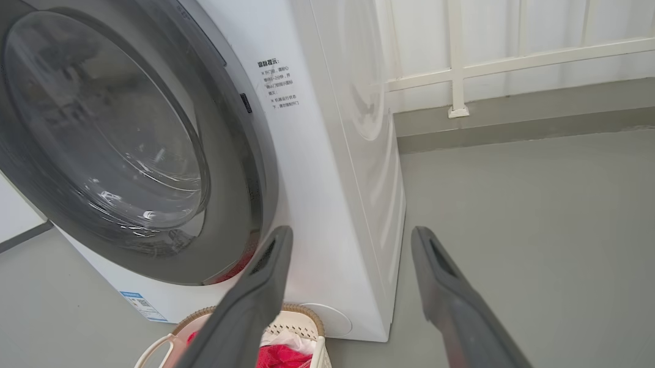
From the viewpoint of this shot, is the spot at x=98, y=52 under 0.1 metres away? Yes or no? No
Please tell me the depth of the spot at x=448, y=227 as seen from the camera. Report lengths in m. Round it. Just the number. 0.76
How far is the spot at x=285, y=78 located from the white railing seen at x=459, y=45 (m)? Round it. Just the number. 0.93
